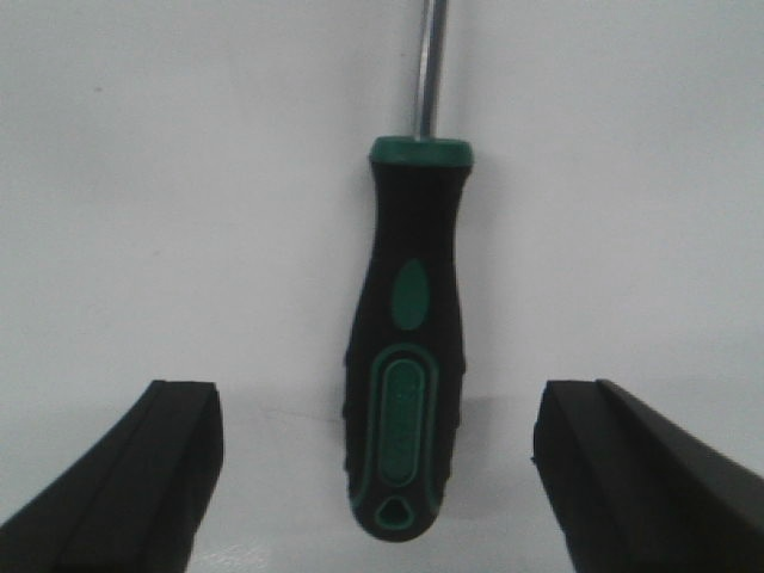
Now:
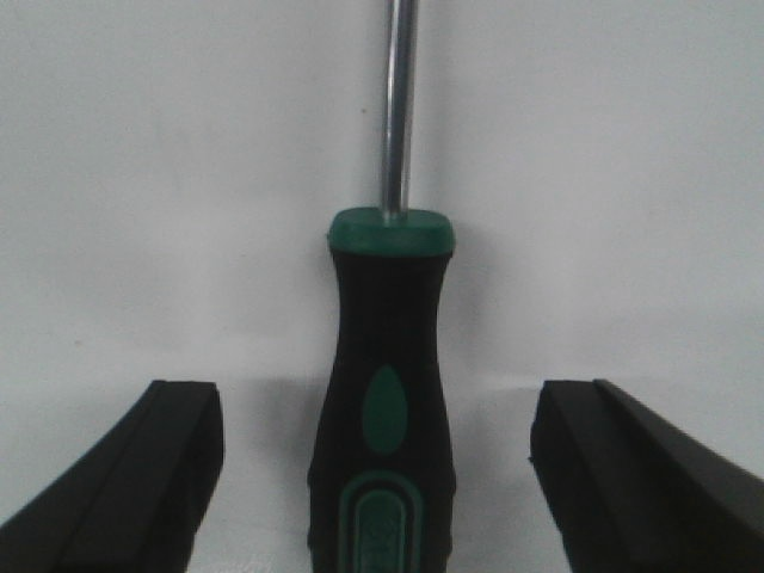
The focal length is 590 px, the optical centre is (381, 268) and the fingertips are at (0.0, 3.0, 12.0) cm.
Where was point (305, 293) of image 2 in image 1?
[347, 212]
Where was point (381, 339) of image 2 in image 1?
[412, 235]
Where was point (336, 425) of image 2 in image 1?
[373, 308]
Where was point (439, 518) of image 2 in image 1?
[451, 388]
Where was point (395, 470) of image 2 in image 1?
[418, 344]
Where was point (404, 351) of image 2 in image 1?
[430, 245]
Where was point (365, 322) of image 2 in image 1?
[400, 223]
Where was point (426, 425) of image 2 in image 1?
[447, 308]
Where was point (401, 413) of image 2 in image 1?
[427, 294]
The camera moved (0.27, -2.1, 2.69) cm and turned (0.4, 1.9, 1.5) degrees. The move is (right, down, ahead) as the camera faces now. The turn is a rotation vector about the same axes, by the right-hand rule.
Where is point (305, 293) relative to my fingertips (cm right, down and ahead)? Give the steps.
In image 1: (347, 212)
Lens distortion: small
Without the rotation = (347, 212) rotated by (-0.4, -1.9, -1.5) degrees = (326, 217)
Shift in y = 217 − 293 = -76 px
Pixels from centre = 217 − 268 = -51 px
Depth = (focal length × move down − pixels from centre × move ahead) ÷ shift = (590 × (-2.1) − (-51) × 2.69) ÷ (-76) = (-1239 − (-137.19)) ÷ (-76) = -1101.81 ÷ (-76) = 14.5 cm
Right of the camera = (x − centre x) × depth ÷ focal length = (305 − 381) × 14.5 ÷ 590 = -1.9 cm
Down from the camera = (y − centre y) × depth ÷ focal length = (293 − 268) × 14.5 ÷ 590 = 0.6 cm
From the fingertips = (right, down, depth) − fingertips = (-1.9, 0.6, 14.5) − (0.0, 3.0, 12.0) = (-1.9, -2.4, 2.5) cm
Would closing now pinch that exact spot? no
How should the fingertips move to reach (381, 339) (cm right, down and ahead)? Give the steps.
In image 1: (412, 235)
Lens distortion: small
Without the rotation = (412, 235) rotated by (-0.4, -1.9, -1.5) degrees = (392, 239)
Shift in y = 239 − 339 = -100 px
Pixels from centre = 239 − 268 = -29 px
Depth = (focal length × move down − pixels from centre × move ahead) ÷ shift = (590 × (-2.1) − (-29) × 2.69) ÷ (-100) = (-1239 − (-78.01)) ÷ (-100) = -1160.99 ÷ (-100) = 11.6 cm
Right of the camera = (x − centre x) × depth ÷ focal length = (381 − 381) × 11.6 ÷ 590 = 0.0 cm
Down from the camera = (y − centre y) × depth ÷ focal length = (339 − 268) × 11.6 ÷ 590 = 1.4 cm
From the fingertips = (right, down, depth) − fingertips = (0.0, 1.4, 11.6) − (0.0, 3.0, 12.0) = (0.0, -1.6, -0.4) cm
Would closing now pinch that exact spot? maybe
